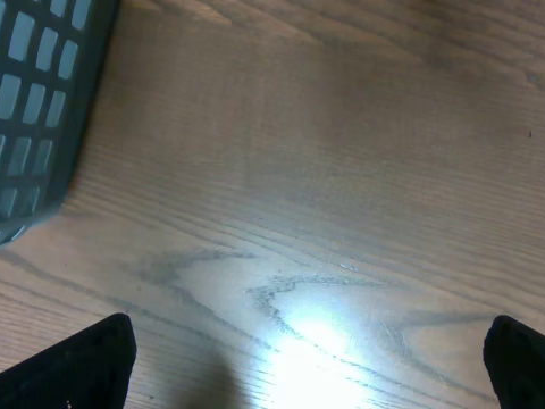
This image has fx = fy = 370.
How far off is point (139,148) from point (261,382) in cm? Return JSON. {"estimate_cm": 22.5}
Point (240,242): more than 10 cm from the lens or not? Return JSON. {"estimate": true}
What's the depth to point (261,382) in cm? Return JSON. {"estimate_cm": 31.9}
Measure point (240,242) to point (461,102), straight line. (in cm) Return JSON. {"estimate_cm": 21.2}
